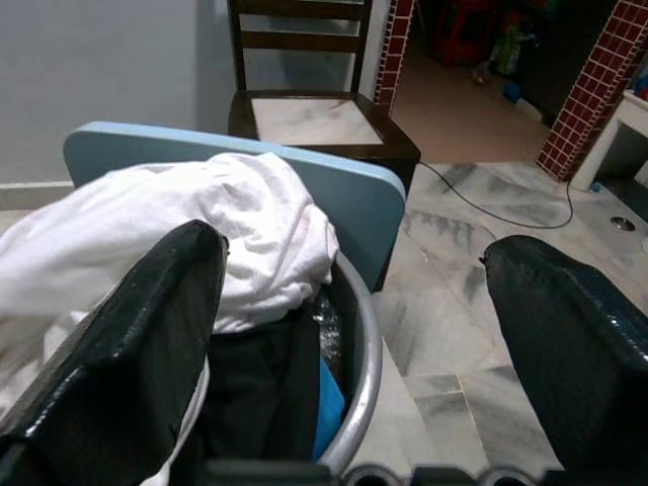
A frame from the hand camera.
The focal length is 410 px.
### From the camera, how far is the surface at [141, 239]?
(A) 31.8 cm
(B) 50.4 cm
(A) 31.8 cm

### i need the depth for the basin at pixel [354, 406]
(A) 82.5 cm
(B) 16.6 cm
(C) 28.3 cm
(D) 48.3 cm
(C) 28.3 cm

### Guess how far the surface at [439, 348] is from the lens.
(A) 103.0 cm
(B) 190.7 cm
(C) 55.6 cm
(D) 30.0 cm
(A) 103.0 cm

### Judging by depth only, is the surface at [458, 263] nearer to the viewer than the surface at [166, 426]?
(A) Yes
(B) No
(B) No

